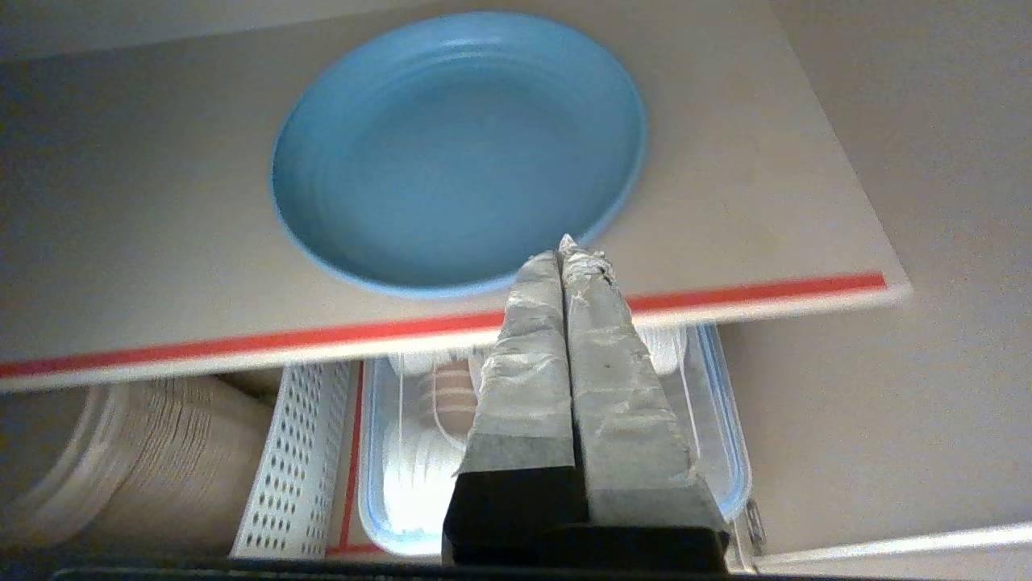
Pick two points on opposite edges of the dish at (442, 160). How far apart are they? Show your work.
True size: about 20.1 cm
Opposite edges: (294, 238), (622, 66)
Size in the image = sqrt((622 - 294)^2 + (238 - 66)^2) = 370 px
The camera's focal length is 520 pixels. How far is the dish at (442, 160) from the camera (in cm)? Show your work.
Depth = focal length * true size / size in the image = 520 * 20.1 / 370 = 28.2 cm
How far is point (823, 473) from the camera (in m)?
0.33
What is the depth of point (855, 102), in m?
0.26
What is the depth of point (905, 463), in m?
0.25
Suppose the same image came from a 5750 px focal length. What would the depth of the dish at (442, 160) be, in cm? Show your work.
Depth = focal length * true size / size in the image = 5750 * 20.1 / 370 = 312.4 cm
